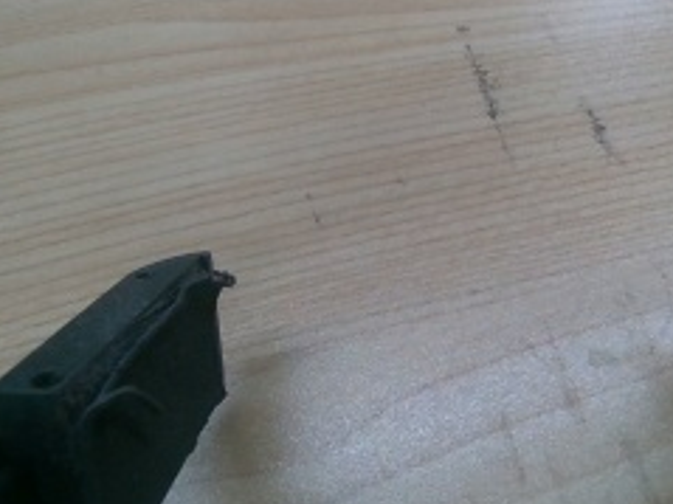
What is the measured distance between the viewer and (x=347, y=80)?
14.3 centimetres

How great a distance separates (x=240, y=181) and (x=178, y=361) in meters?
0.06

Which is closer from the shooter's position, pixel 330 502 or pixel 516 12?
pixel 330 502

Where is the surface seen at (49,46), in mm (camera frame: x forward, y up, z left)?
(159, 50, 70)

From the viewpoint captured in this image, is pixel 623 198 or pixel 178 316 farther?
pixel 623 198

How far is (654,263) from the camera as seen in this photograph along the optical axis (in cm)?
11.2

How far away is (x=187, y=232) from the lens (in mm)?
129

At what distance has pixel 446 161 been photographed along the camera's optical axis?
0.422ft

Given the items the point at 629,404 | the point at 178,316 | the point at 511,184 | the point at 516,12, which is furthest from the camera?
the point at 516,12

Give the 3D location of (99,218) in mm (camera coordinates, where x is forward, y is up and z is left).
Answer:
(133, 7, 48)

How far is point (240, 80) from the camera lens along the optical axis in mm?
146

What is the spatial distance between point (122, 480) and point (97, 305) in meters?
0.02

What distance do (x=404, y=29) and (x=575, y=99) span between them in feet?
0.15

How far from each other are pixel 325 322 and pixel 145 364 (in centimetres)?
4.7

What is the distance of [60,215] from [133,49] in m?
0.05

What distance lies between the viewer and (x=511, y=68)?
0.14 metres

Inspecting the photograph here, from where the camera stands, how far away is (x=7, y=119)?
0.15 m

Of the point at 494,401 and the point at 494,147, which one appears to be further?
the point at 494,147

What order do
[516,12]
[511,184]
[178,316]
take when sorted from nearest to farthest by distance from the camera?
[178,316] → [511,184] → [516,12]

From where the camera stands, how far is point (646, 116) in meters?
0.13

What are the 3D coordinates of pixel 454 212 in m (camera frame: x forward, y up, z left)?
(0.123, 0.008, -0.024)

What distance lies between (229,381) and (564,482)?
60mm

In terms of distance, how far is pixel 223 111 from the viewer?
142mm
